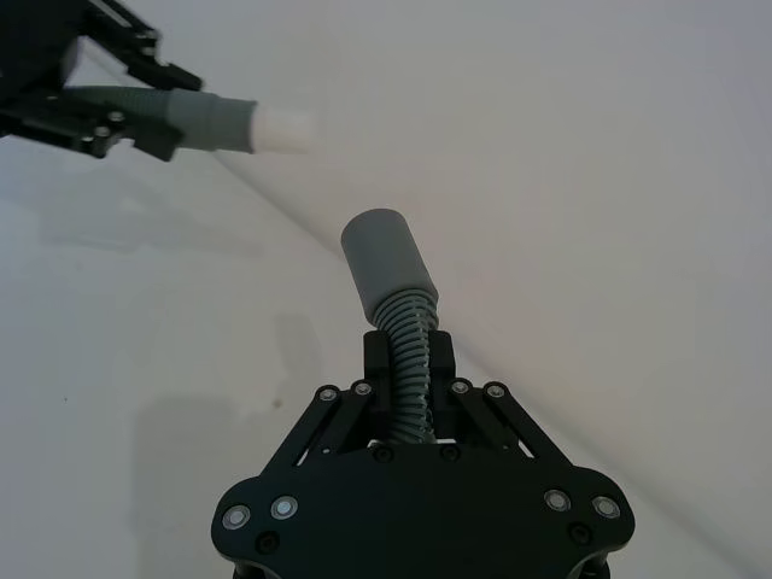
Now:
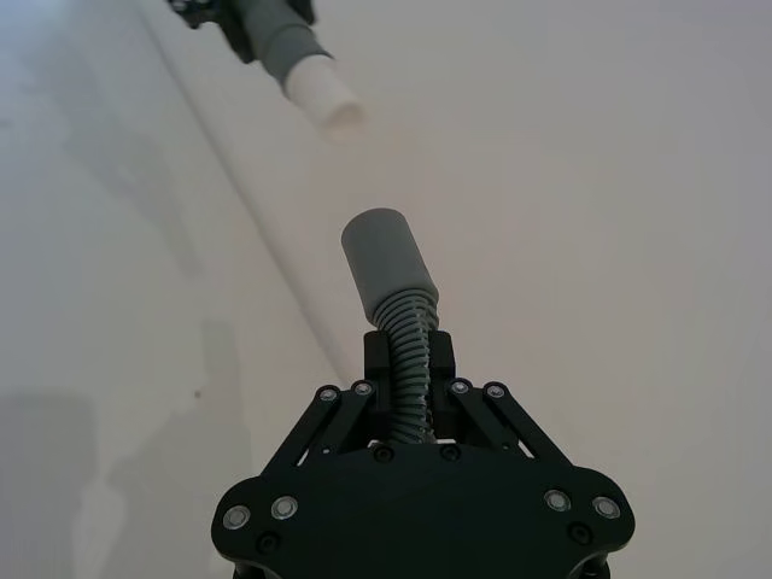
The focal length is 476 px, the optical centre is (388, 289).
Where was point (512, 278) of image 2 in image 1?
[546, 145]
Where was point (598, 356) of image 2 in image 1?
[684, 194]
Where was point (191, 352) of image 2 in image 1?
[228, 378]
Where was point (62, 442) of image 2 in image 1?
[127, 543]
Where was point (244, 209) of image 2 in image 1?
[220, 194]
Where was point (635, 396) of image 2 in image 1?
[745, 223]
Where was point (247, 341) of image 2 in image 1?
[285, 338]
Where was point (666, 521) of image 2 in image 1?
out of view
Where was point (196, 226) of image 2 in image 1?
[175, 236]
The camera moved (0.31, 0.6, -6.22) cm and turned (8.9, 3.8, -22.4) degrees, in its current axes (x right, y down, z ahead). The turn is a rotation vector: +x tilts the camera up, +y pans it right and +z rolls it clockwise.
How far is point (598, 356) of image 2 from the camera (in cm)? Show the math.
Match in image 1: (684, 194)
Lens distortion: small
Without the rotation = (684, 194) rotated by (-8.9, -3.8, 22.4) degrees = (642, 378)
Disparity in x = 642 − 598 = 44 px
Pixels from centre = 642 − 388 = 254 px
Depth = (focal length × move right − pixels from centre × move ahead) / disparity = (476 × 0.31 − 254 × (-6.22)) / 44 = (147.56 − (-1579.88)) / 44 = 1727.44 / 44 = 39.3 cm
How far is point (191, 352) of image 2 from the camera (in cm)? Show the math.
Match in image 1: (228, 378)
Lens distortion: small
Without the rotation = (228, 378) rotated by (-8.9, -3.8, 22.4) degrees = (149, 379)
Disparity in x = 149 − 191 = -42 px
Pixels from centre = 149 − 388 = -239 px
Depth = (focal length × move right − pixels from centre × move ahead) / disparity = (476 × 0.31 − (-239) × (-6.22)) / (-42) = (147.56 − 1486.58) / (-42) = -1339.02 / (-42) = 31.9 cm
